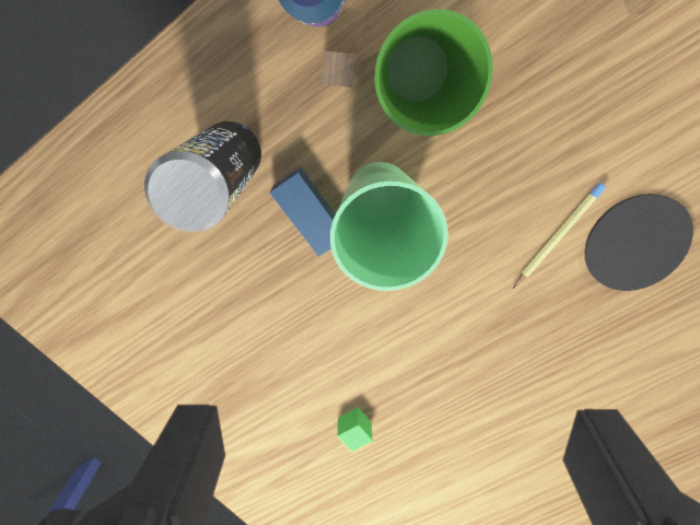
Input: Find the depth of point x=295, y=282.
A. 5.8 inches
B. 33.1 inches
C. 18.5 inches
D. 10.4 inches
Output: C.
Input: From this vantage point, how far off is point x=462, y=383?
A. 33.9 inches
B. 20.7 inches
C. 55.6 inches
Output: B.
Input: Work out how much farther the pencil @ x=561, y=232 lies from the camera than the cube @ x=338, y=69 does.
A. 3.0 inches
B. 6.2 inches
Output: A.
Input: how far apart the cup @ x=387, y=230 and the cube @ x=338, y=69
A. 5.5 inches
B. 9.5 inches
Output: A.
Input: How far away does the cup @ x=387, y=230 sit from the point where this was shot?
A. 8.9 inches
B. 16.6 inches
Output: B.
